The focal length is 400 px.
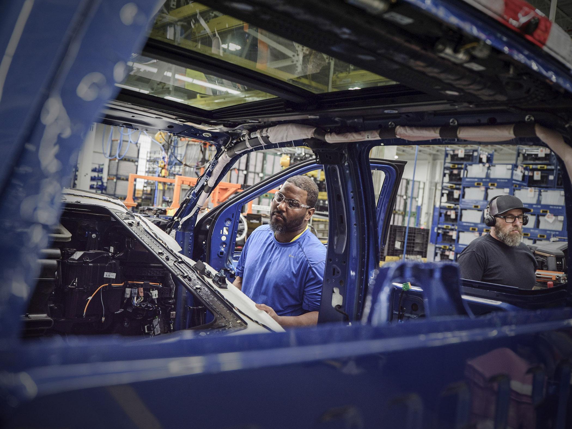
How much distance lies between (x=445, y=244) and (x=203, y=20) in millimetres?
11368

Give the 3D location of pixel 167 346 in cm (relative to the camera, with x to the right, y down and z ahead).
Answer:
(-19, 21, 64)

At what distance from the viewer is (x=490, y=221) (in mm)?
3639

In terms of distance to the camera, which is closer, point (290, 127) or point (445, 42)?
point (445, 42)

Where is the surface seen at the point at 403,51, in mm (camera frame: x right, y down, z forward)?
(339, -470, 1146)

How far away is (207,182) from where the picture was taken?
374cm

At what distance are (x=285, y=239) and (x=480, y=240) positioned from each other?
1.85 m

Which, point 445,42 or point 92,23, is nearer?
point 92,23

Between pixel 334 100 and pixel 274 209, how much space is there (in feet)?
3.97

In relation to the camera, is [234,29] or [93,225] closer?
[234,29]

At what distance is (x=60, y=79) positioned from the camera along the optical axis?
0.63m

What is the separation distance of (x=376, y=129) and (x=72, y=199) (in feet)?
6.91

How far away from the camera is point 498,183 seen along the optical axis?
10.5 metres

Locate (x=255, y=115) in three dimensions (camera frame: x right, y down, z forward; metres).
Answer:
(-0.21, -0.67, 2.67)

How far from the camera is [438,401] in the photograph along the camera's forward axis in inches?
35.7

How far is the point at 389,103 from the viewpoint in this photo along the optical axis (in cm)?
189

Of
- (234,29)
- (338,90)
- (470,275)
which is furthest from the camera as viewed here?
(470,275)

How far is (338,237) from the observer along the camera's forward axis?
2.70m

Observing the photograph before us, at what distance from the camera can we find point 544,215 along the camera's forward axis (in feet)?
32.4

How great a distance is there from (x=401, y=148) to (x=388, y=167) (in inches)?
891

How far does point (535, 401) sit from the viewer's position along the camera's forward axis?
1.14 m

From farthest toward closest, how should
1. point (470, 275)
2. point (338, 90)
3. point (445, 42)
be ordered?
point (470, 275) → point (338, 90) → point (445, 42)

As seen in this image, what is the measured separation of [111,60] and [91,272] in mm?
2349
